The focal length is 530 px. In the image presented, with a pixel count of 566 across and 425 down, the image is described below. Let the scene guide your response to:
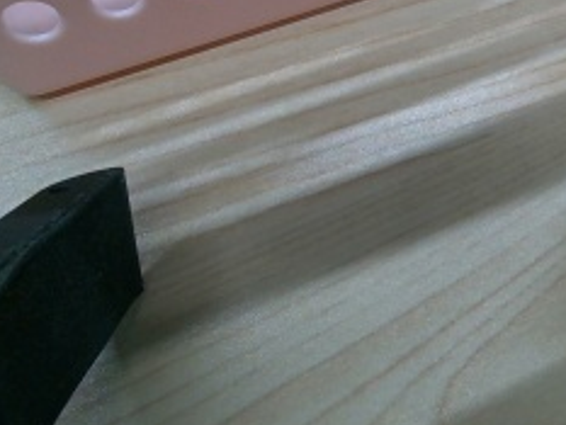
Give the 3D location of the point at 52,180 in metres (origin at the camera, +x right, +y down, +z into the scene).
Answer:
(-0.045, -0.007, 0.111)

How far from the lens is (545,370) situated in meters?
0.086

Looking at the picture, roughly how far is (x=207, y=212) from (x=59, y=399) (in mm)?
42

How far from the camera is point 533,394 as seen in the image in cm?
8.5

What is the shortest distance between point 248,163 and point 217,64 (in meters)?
0.026

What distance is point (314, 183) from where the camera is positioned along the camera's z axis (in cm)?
10.4

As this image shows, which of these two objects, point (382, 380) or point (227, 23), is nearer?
point (382, 380)

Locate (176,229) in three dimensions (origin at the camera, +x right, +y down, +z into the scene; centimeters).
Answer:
(-2.0, 0.3, 10.3)

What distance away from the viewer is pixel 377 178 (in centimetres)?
10.2

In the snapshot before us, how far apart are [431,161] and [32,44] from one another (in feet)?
0.256

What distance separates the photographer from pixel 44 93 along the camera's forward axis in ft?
0.385

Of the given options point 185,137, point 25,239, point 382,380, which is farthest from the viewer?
point 185,137

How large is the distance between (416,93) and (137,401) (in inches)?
3.10

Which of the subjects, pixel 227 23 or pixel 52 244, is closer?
pixel 52 244

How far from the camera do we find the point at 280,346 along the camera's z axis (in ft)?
0.306

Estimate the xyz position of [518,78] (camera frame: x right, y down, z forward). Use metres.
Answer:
(0.051, -0.029, 0.107)

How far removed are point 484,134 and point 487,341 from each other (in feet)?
0.135

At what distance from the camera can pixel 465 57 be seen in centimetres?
11.0

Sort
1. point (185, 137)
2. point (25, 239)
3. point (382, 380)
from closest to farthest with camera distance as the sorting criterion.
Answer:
1. point (25, 239)
2. point (382, 380)
3. point (185, 137)

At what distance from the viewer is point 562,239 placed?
9.4 cm

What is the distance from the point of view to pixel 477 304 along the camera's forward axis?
0.300 ft

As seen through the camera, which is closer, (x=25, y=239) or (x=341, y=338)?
(x=25, y=239)
